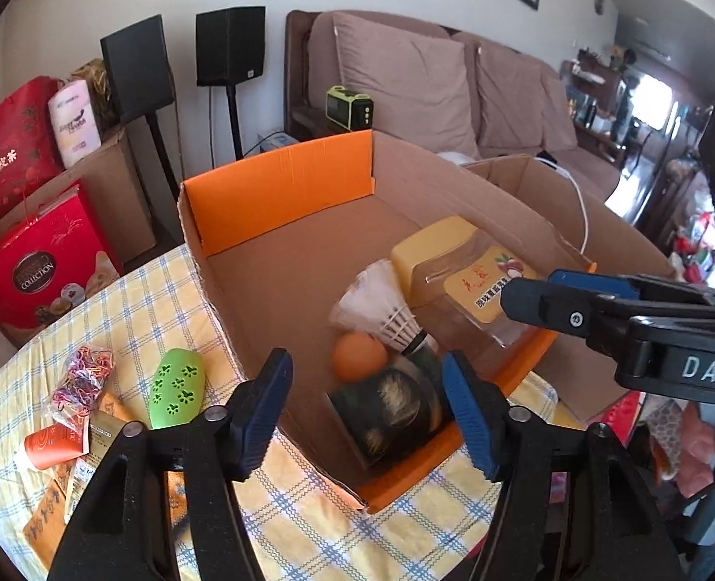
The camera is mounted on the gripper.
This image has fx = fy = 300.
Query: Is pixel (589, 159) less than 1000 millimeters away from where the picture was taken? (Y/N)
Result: N
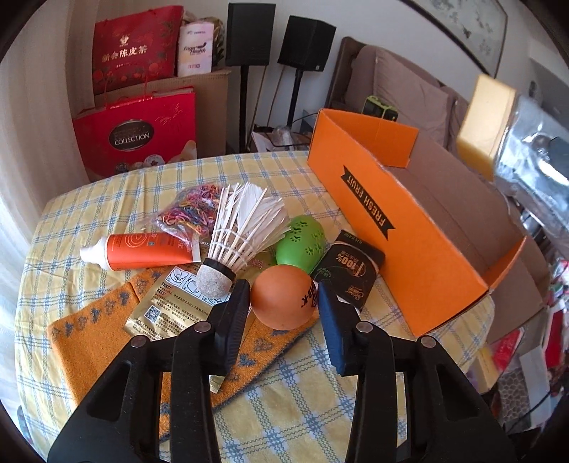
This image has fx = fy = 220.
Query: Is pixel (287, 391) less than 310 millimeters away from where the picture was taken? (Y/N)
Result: Y
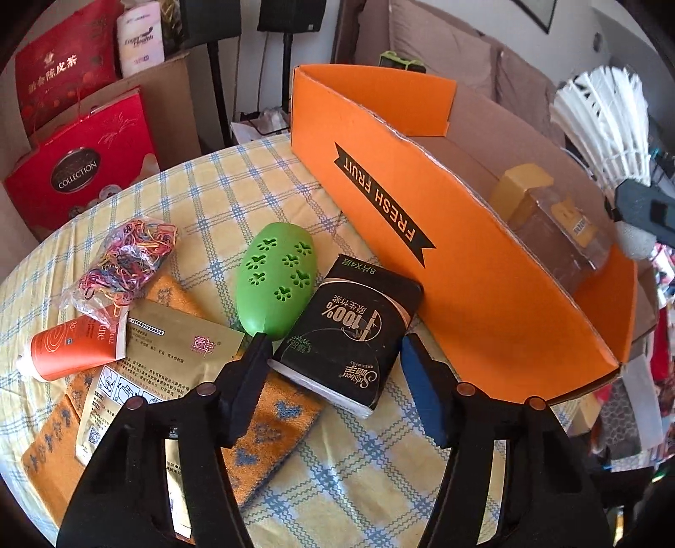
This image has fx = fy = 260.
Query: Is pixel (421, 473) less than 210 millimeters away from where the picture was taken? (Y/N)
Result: Y
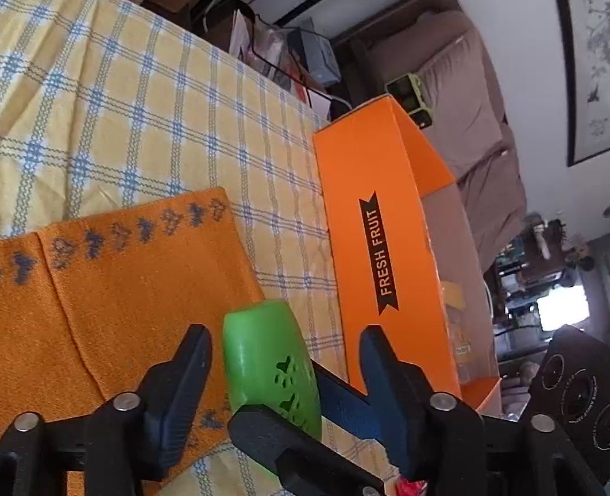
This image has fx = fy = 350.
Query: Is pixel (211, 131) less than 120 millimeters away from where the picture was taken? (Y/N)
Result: N
